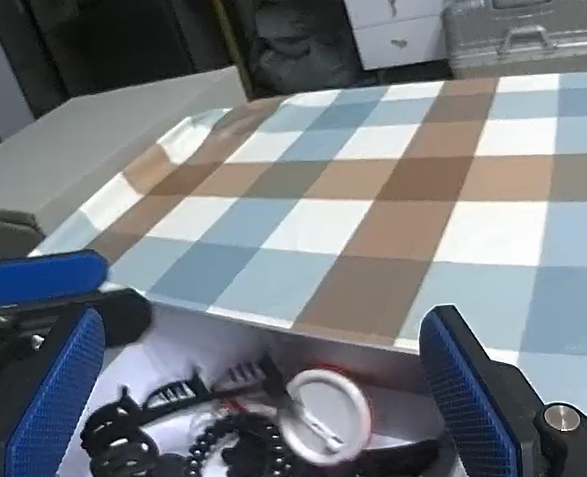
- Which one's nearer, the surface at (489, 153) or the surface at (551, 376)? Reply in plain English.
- The surface at (551, 376) is closer to the camera.
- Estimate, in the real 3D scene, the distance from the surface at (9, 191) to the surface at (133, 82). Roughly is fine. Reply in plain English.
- My estimate is 181 centimetres.
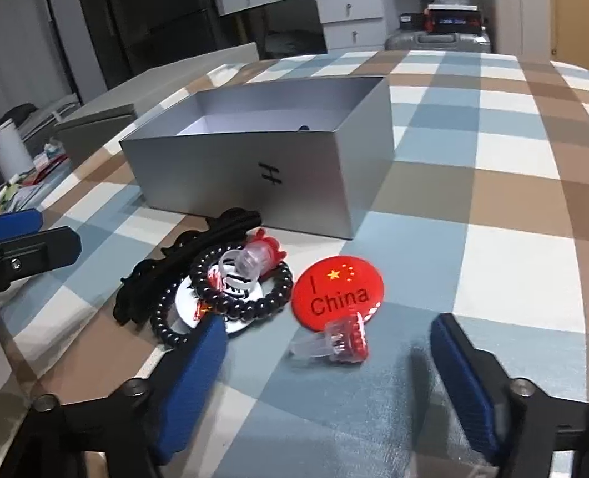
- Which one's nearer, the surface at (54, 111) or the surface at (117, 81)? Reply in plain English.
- The surface at (54, 111) is closer to the camera.
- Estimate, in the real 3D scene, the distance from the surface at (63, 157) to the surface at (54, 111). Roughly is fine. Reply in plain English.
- My estimate is 82 centimetres.
